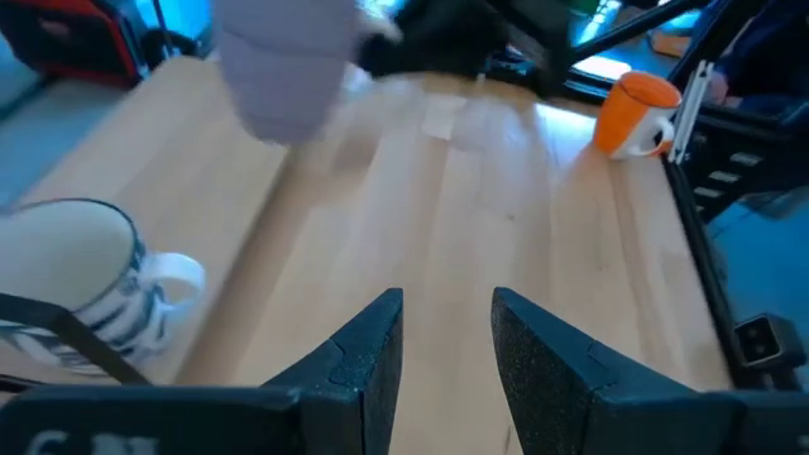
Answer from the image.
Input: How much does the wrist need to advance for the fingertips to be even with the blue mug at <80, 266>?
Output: 4.3 inches
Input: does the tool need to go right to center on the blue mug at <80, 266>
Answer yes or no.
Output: no
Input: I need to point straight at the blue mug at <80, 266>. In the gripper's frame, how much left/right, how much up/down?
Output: left 7.6 inches and down 1.6 inches
